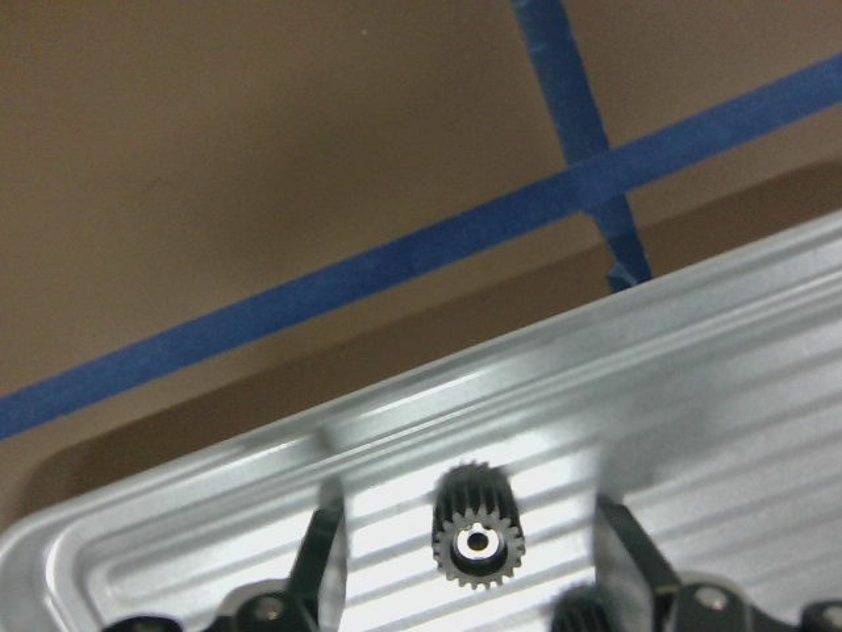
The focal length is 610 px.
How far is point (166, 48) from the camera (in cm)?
13.3
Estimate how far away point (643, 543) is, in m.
0.131
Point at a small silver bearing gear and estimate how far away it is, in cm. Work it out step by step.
Pixel: (478, 533)
Edges: (478, 465), (478, 585)
Apparent span = 585 − 465 = 120 px
Physical span ≈ 2.7 cm
Depth = focal length × physical span ÷ apparent span = 610 × 2.7 ÷ 120 = 13.7 cm
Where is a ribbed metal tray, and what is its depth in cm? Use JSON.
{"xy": [682, 395], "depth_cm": 14.2}
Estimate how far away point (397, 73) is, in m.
0.132
